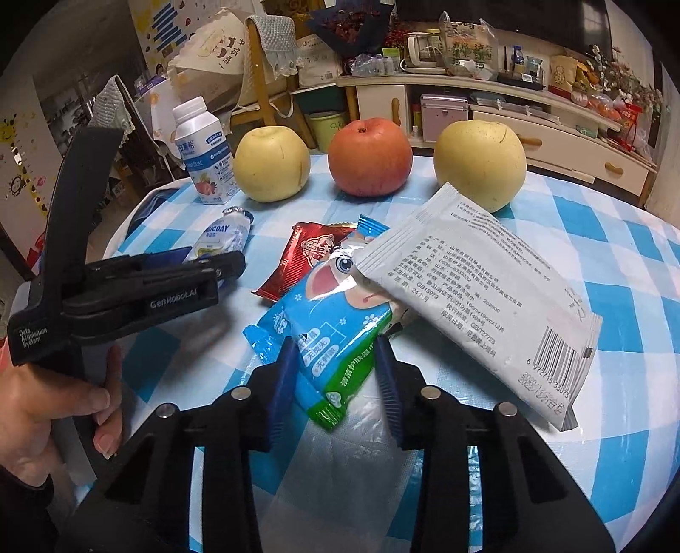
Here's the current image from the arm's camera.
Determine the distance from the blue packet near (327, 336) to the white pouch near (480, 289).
A string stretched from the blue packet near (327, 336) to the white pouch near (480, 289) would measure 3 inches.
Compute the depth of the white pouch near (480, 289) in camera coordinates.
The camera is separated from the white pouch near (480, 289) by 4 inches.
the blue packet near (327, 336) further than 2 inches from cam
yep
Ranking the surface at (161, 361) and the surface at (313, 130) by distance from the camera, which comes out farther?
Of the surface at (161, 361) and the surface at (313, 130), the one with the larger depth is the surface at (313, 130).
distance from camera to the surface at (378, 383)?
The surface at (378, 383) is at a depth of 5 inches.
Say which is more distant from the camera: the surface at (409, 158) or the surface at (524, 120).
Seen from the camera, of the surface at (409, 158) and the surface at (524, 120) the further one is the surface at (524, 120).
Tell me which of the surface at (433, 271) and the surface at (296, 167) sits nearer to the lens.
Looking at the surface at (433, 271) and the surface at (296, 167), what sits nearer the lens is the surface at (433, 271).
